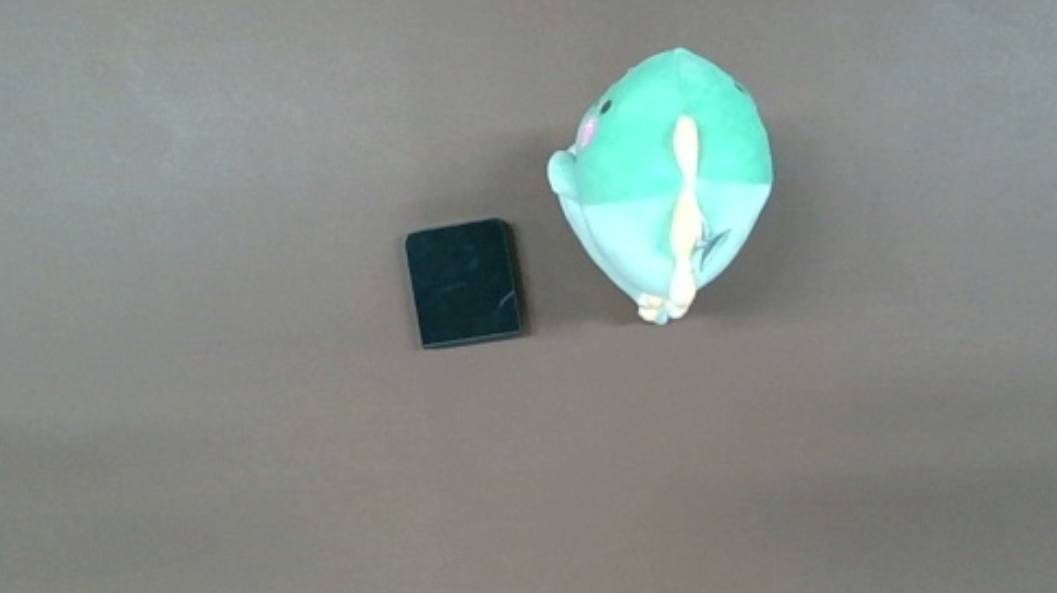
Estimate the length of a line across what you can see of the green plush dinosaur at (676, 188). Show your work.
Actual size ≈ 10.7 cm
Edge pixels: (588, 109), (741, 246)
Size in pixels = √((741 - 588)² + (246 - 109)²) = 205 px
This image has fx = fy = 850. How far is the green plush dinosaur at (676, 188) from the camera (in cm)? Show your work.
Depth = focal length · actual size / size in pixels = 850 · 10.7 / 205 = 44.4 cm
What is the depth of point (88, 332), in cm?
61.8
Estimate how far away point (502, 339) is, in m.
0.609
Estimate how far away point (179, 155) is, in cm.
59.8
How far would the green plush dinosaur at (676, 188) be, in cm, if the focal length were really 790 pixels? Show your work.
Depth = focal length · actual size / size in pixels = 790 · 10.7 / 205 = 41.2 cm
